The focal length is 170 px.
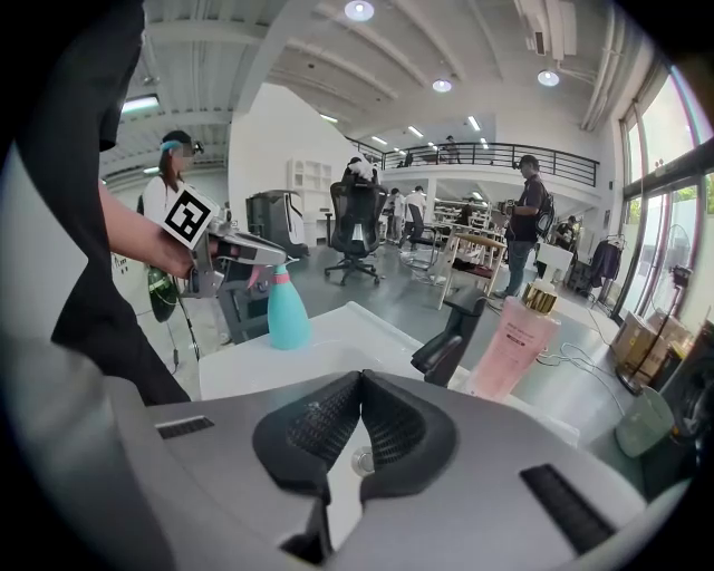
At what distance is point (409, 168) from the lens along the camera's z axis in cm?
558.5

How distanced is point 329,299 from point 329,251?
197.2 centimetres

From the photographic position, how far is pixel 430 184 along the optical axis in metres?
5.359

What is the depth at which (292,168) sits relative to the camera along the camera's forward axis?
2.958 m

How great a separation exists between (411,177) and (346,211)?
19.284 ft

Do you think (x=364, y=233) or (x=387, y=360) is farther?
(x=364, y=233)

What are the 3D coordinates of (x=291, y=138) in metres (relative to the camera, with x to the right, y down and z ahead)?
(-1.371, -3.023, 2.668)

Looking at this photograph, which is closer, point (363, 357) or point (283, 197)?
point (363, 357)

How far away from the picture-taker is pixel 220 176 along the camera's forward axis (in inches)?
136.61

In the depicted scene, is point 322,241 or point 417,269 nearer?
point 417,269

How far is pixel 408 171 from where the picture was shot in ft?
18.682

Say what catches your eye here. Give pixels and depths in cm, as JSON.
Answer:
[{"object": "bottle", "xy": [287, 316], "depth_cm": 30.8}]

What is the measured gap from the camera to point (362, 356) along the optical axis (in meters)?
0.342

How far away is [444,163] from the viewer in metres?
5.076

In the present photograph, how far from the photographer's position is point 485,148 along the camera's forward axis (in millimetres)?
3790

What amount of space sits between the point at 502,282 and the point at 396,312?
2108 millimetres

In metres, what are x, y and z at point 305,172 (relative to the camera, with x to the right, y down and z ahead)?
(-1.167, -2.488, 3.176)

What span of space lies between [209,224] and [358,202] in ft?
4.882
